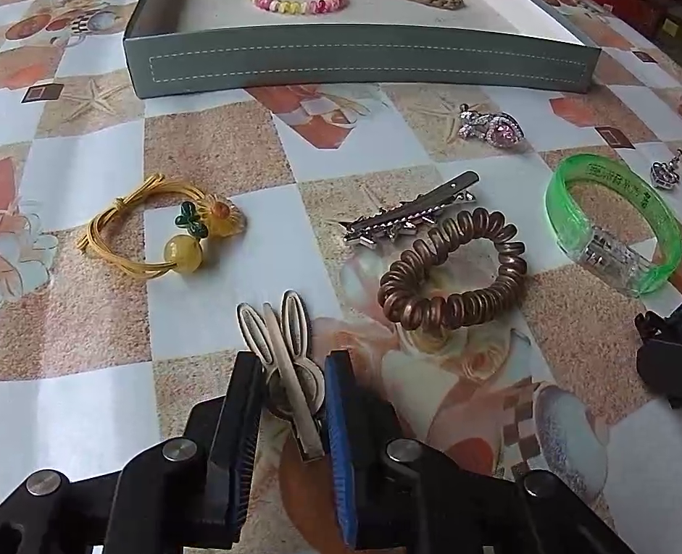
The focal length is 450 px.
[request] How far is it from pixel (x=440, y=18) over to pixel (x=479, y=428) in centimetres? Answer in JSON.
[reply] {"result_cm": 29.0}
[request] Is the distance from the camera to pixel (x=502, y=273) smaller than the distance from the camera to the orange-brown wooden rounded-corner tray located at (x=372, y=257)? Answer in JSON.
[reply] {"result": null}
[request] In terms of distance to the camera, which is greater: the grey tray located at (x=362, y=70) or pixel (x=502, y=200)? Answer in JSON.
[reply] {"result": "grey tray located at (x=362, y=70)"}
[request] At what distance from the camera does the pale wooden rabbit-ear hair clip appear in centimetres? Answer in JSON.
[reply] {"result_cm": 13.9}
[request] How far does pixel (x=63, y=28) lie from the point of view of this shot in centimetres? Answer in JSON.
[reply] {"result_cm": 25.7}
